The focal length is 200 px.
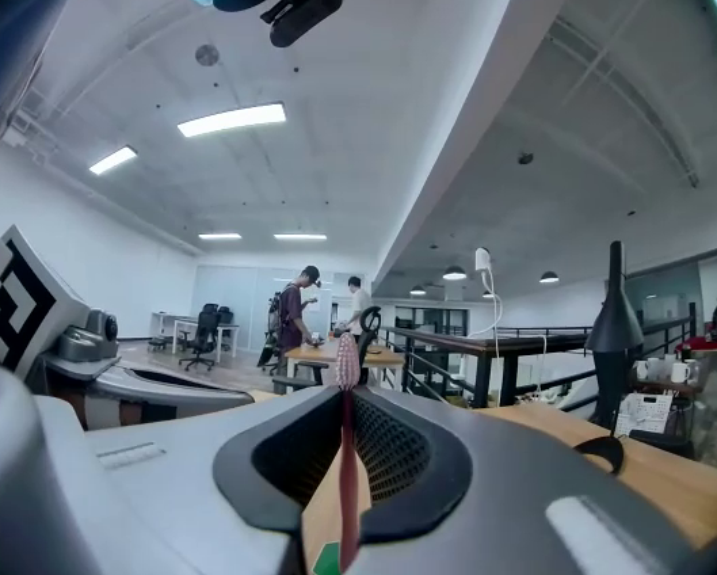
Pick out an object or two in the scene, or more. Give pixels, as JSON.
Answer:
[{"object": "toothbrush", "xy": [346, 475]}]

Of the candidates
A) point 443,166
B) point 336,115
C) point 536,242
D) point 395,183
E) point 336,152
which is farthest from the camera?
point 536,242

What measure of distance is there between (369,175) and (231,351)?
4.770 meters

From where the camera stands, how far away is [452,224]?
394.1cm

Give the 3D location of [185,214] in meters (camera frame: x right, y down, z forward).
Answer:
(-4.557, -1.899, 4.167)

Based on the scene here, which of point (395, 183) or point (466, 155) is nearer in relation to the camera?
point (466, 155)

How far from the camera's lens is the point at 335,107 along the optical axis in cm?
194.3

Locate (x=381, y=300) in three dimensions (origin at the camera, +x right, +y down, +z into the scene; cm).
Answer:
(64.1, 36.1, 565.3)

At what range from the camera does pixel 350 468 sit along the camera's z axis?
96 millimetres

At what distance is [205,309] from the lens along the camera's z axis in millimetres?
2745

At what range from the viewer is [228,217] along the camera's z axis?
4467 mm

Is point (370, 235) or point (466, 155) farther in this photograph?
point (370, 235)

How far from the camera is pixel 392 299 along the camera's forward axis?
5.670m

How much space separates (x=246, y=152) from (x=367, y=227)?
303.0 centimetres

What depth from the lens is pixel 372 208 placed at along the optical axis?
13.116 ft

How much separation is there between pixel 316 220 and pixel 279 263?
1.514 m

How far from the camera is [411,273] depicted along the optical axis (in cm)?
571.6

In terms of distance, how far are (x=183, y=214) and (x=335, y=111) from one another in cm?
486.4
